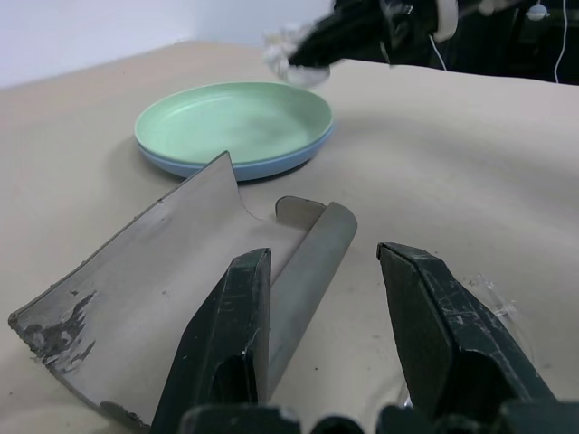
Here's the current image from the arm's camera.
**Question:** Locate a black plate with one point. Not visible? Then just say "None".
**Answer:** None

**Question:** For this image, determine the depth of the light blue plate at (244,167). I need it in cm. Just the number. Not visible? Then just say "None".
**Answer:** 27.6

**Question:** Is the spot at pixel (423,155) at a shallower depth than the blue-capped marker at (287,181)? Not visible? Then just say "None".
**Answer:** None

